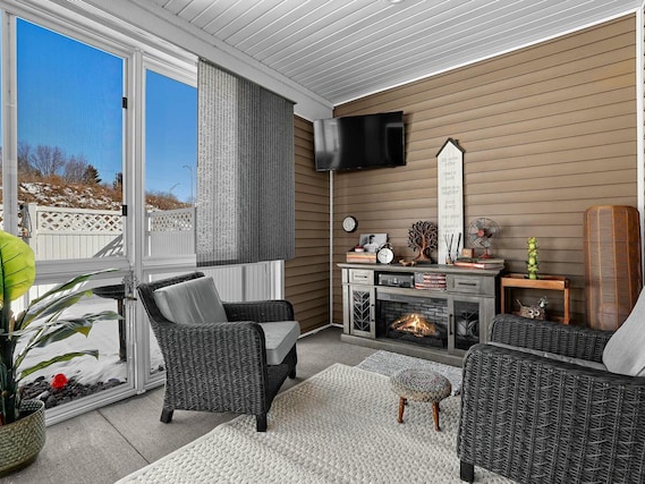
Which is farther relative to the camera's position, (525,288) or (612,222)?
(525,288)

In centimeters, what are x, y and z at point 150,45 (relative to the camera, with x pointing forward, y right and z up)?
(264, -140, 160)

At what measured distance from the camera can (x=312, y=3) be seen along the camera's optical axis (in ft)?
8.48

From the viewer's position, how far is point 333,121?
4.03 metres

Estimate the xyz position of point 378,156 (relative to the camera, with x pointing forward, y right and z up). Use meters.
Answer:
(3.91, 0.67, 1.02)

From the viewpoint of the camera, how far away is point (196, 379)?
2.05 metres

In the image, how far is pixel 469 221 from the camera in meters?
3.43

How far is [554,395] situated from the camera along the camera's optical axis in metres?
1.35

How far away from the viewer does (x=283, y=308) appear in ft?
8.96

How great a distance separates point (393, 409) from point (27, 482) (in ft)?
6.81

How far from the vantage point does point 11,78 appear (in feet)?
6.57

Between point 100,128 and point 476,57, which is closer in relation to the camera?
point 100,128

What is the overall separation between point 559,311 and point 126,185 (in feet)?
12.8

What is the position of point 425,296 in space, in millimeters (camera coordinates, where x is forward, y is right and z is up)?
(3305, 1050, -553)

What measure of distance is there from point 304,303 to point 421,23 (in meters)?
3.18

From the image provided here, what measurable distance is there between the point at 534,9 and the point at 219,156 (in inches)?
117

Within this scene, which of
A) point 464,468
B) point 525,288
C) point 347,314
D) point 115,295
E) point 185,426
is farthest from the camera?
point 347,314

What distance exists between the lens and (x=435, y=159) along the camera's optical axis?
3.66 metres

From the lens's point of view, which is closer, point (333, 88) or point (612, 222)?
point (612, 222)

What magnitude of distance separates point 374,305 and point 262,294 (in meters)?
1.27

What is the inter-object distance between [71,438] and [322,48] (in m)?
3.69

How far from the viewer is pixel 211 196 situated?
297 cm

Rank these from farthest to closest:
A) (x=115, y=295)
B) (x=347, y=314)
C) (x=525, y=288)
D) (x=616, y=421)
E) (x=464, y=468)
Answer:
1. (x=347, y=314)
2. (x=525, y=288)
3. (x=115, y=295)
4. (x=464, y=468)
5. (x=616, y=421)
